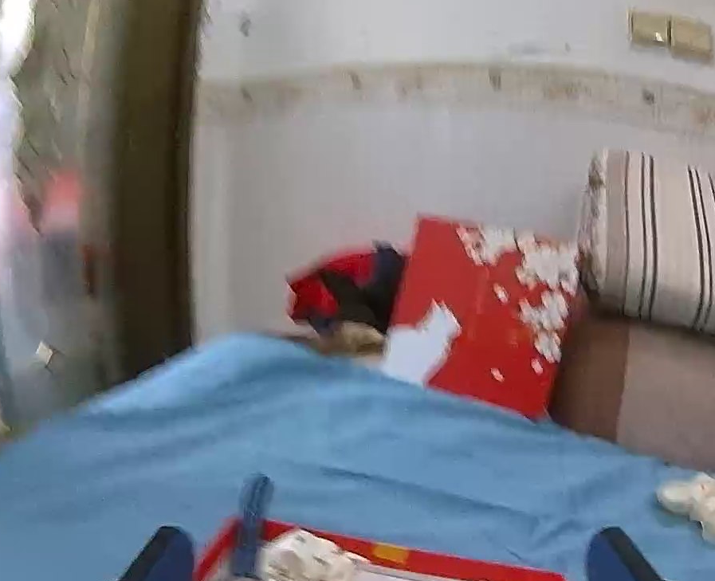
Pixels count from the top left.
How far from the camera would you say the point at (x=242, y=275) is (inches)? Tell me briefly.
In this image, the depth of the point at (x=242, y=275) is roughly 47.9 in.
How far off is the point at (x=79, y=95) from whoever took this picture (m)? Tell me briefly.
The point at (x=79, y=95) appears at a camera distance of 0.819 m.
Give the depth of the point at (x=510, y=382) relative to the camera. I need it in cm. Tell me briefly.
The camera sees the point at (x=510, y=382) at a depth of 60.8 cm.
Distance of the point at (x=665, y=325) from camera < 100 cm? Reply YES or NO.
YES
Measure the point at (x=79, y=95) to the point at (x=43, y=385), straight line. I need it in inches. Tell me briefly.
The distance of the point at (x=79, y=95) from the point at (x=43, y=385) is about 22.7 in.
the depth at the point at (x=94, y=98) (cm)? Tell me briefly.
The z-distance from the camera to the point at (x=94, y=98) is 85.1 cm.
